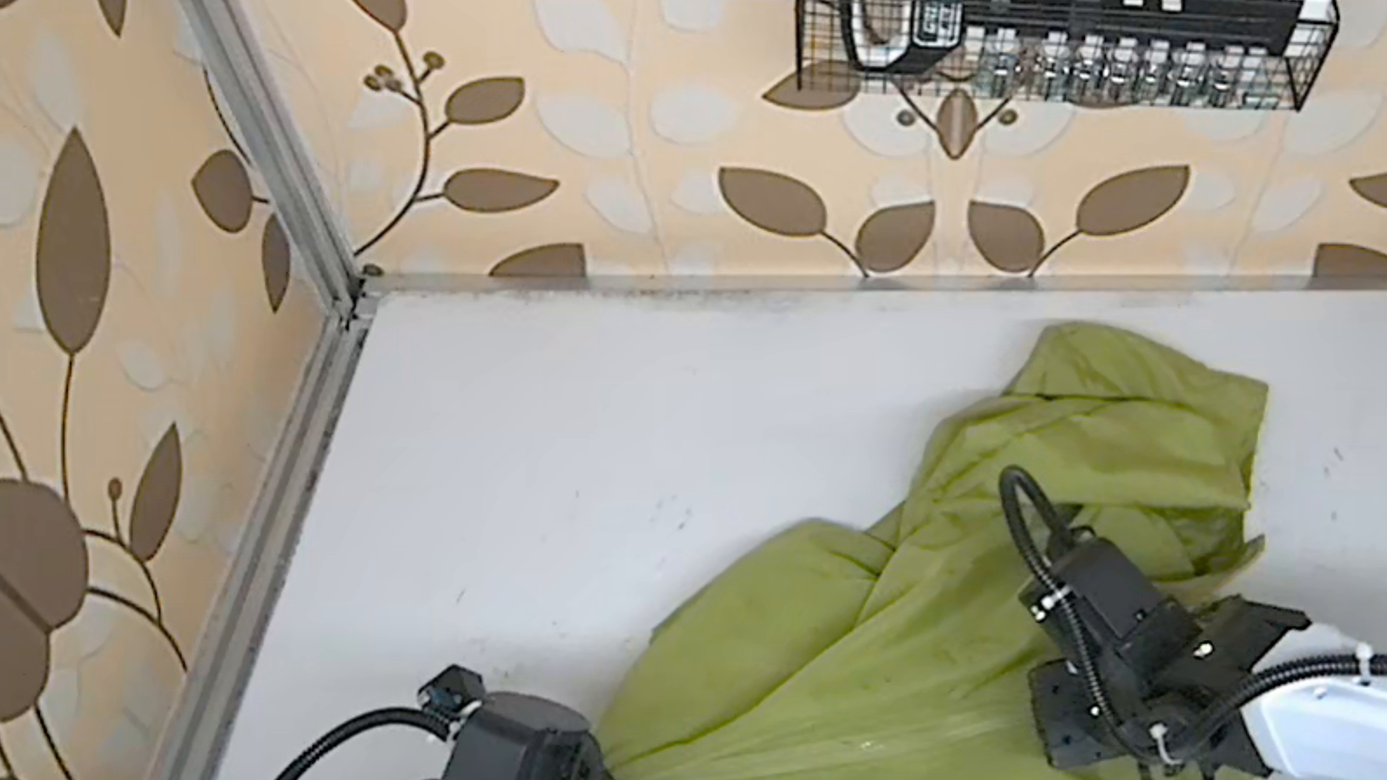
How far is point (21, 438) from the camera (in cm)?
81.6
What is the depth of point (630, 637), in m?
0.99
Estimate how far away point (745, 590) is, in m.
0.98
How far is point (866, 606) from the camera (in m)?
0.94
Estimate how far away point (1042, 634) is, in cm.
72.8
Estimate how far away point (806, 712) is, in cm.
85.5
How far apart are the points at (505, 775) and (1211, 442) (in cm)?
62.9
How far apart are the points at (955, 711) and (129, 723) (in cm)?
61.1
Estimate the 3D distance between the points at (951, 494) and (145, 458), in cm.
61.1
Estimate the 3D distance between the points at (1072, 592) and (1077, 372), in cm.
42.3
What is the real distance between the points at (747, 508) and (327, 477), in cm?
36.6
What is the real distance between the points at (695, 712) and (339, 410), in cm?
50.4
